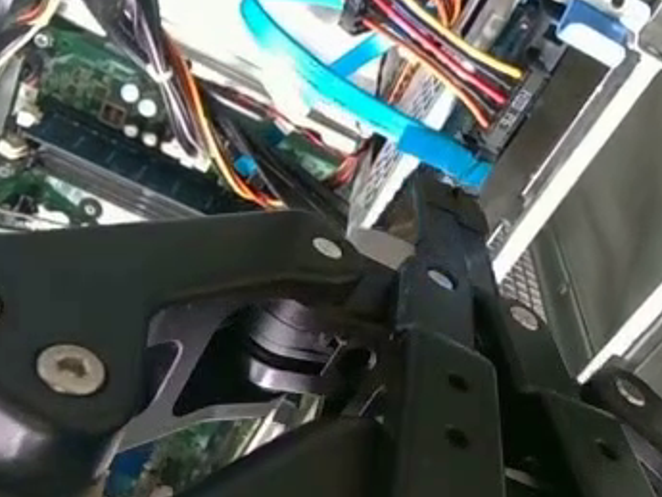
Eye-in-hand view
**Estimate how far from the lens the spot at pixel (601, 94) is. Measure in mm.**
196 mm

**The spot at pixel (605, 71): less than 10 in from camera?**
yes

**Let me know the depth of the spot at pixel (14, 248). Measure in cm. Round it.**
8 cm

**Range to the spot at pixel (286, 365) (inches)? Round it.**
4 in

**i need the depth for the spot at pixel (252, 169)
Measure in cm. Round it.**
33 cm

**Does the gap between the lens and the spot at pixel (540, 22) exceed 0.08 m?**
yes

